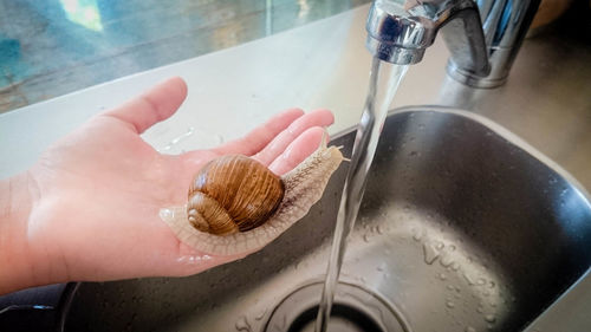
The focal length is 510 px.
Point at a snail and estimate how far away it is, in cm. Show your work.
Location: (247, 201)
Opposite edges: (171, 229), (342, 158)
Size in pixels = √((342 − 171)² + (229 − 158)²) = 185 px
Real size ≈ 8.7 cm
Distance from the camera = focal length × real size / size in pixels = 510 × 8.7 / 185 = 24.0 cm
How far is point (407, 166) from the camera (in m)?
0.317
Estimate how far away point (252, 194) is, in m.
0.239
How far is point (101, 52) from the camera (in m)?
0.345
